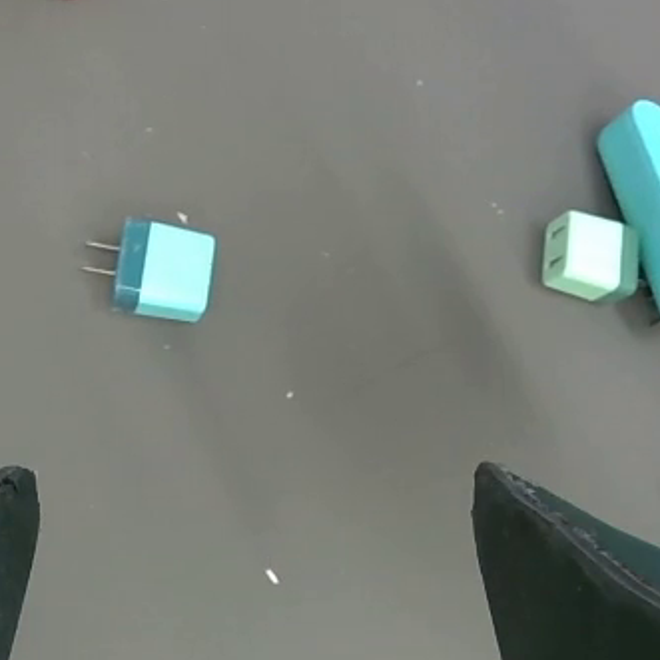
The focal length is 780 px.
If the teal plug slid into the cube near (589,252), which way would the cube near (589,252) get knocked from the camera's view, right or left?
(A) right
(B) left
A
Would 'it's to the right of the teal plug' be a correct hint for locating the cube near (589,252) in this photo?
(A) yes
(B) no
A
